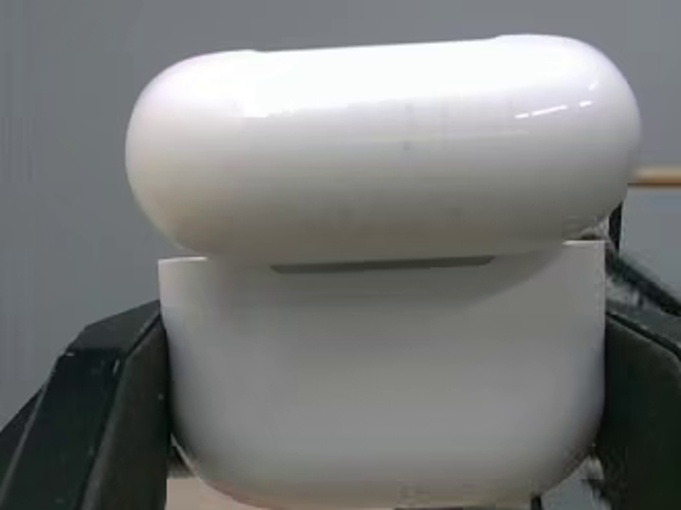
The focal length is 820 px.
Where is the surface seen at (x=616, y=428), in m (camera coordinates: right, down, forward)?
(0.030, 0.019, 0.088)

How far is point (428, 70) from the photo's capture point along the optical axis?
0.252ft

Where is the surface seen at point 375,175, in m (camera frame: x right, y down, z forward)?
(0.003, -0.007, 0.075)

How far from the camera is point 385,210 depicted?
7.6 cm

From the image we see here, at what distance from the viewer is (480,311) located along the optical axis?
8.7cm

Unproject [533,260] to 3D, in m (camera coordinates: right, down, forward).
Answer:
(0.020, 0.001, 0.086)

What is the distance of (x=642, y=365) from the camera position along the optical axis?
8.2cm

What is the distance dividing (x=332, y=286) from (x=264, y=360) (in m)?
0.011

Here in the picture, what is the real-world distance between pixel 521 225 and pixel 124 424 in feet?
0.136

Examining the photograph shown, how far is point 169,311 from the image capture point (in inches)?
3.52

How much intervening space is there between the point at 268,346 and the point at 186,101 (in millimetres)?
28

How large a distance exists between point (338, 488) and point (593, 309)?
1.33 inches

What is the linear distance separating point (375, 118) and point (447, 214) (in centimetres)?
1.1

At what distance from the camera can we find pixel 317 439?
0.088 metres

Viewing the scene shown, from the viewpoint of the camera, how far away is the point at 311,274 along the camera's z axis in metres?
0.086

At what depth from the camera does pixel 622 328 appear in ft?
0.287

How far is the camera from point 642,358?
8.2 centimetres
